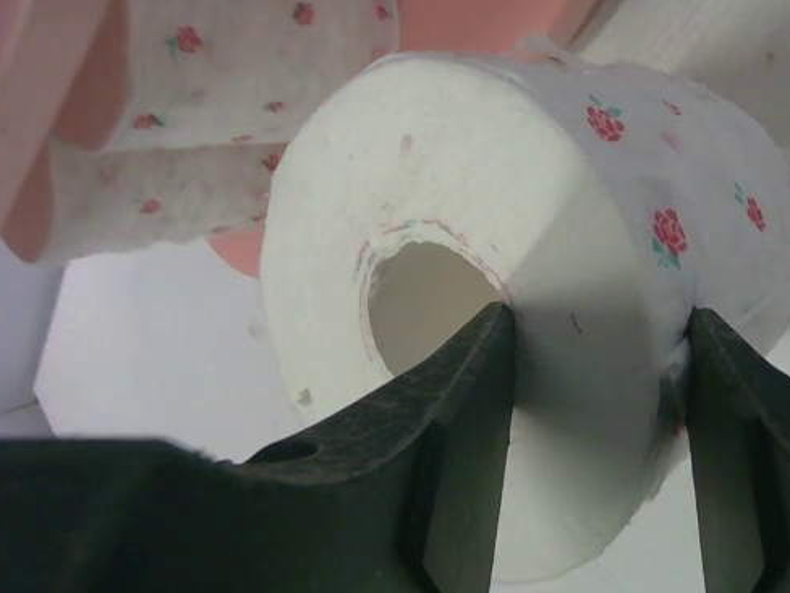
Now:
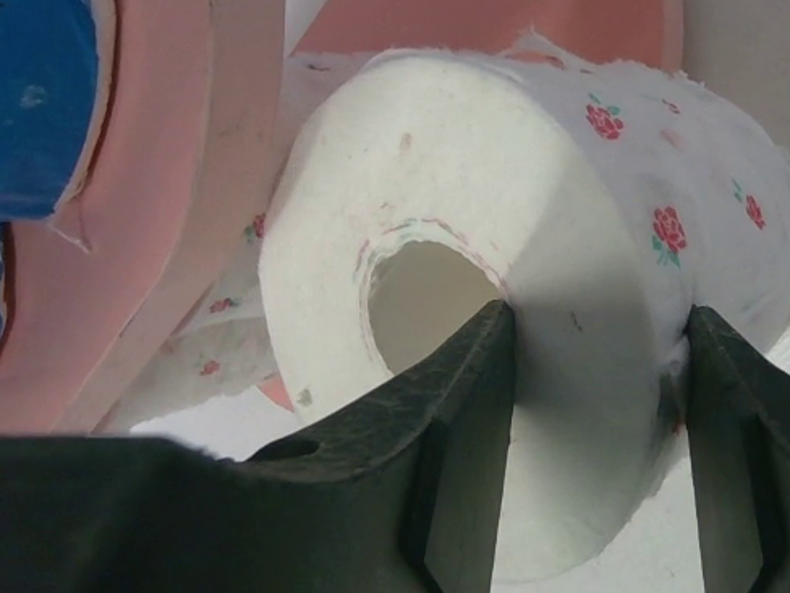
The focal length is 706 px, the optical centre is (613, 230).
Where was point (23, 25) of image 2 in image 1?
out of view
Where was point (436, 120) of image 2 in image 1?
moved
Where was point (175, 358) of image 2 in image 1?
[113, 191]
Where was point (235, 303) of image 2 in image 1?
[160, 123]
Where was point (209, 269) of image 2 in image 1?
[86, 20]
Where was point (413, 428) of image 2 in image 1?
on the gripper
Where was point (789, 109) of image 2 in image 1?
out of view
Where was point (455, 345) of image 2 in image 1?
on the gripper
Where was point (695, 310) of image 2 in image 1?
on the gripper
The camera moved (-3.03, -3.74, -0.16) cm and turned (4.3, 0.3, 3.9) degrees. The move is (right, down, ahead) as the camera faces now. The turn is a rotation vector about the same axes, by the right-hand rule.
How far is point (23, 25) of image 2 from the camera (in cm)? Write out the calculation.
Same point in image 1: out of view, so can't triangulate
Estimated depth ≈ 13.3 cm
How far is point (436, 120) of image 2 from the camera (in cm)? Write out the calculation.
Same point in image 1: it moved, so can't triangulate
Estimated depth ≈ 13.7 cm
